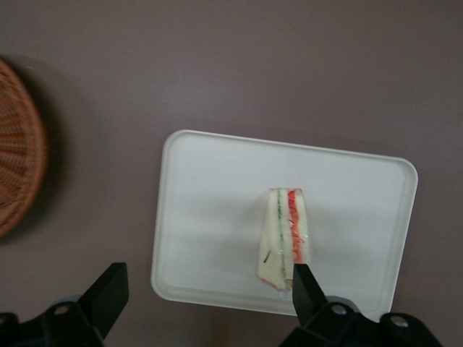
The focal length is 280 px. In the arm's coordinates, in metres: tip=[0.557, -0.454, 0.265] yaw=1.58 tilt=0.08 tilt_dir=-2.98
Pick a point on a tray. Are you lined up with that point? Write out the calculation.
Tray: at (218, 177)
Spot straight below the gripper: (226, 196)
Gap right in the picture ≈ -0.012 m
Gap up in the picture ≈ 0.029 m
Picture right, in the arm's axes = (cos(yaw), sin(yaw)) = (cos(1.58), sin(1.58)) = (-0.009, 1.000)
Picture up, in the arm's axes = (-sin(yaw), cos(yaw)) = (-1.000, -0.009)
Move = gap right · picture right + gap up · picture up = -0.012 · (-0.009, 1.000) + 0.029 · (-1.000, -0.009) = (-0.029, -0.012) m
Goal = tip + move = (0.557, -0.454) + (-0.029, -0.012) = (0.528, -0.466) m
Length of the move = √((-0.029)² + (-0.012)²) = 0.031 m
Lined up (within 0.02 m)? 0.031 ≥ 0.02, so no
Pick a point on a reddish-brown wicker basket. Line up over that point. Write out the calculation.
Reddish-brown wicker basket: at (23, 146)
Spot straight below the gripper: (226, 196)
Gap right in the picture ≈ -0.292 m
Gap up in the picture ≈ 0.078 m
Picture right, in the arm's axes = (cos(yaw), sin(yaw)) = (cos(1.58), sin(1.58)) = (-0.009, 1.000)
Picture up, in the arm's axes = (-sin(yaw), cos(yaw)) = (-1.000, -0.009)
Move = gap right · picture right + gap up · picture up = -0.292 · (-0.009, 1.000) + 0.078 · (-1.000, -0.009) = (-0.075, -0.293) m
Goal = tip + move = (0.557, -0.454) + (-0.075, -0.293) = (0.482, -0.747) m
Length of the move = √((-0.075)² + (-0.293)²) = 0.302 m
Already lined up (within 0.02 m)? 0.302 ≥ 0.02, so no
